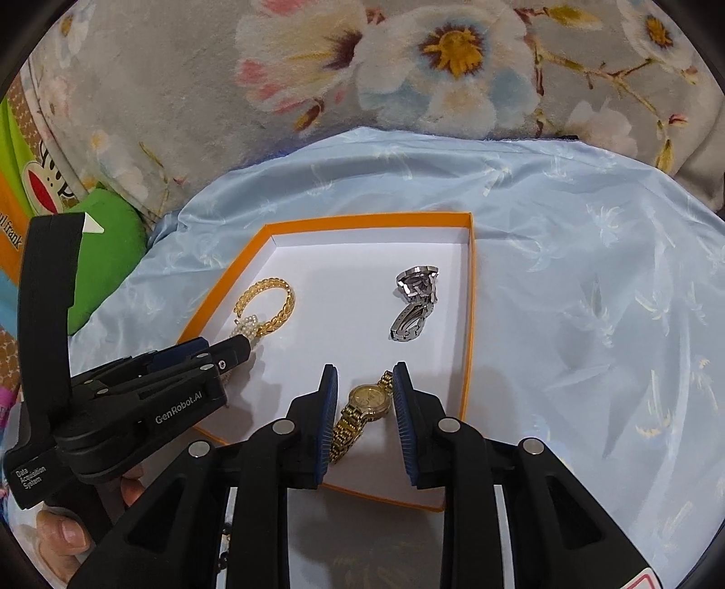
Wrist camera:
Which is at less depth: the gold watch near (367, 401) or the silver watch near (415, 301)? the gold watch
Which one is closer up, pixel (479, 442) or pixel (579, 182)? pixel (479, 442)
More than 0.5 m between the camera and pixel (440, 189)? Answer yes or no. no
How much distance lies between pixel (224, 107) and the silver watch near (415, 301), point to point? 0.359 m
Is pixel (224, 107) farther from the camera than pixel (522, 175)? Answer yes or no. yes
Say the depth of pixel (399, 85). 0.250 m
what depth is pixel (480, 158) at 0.222 m
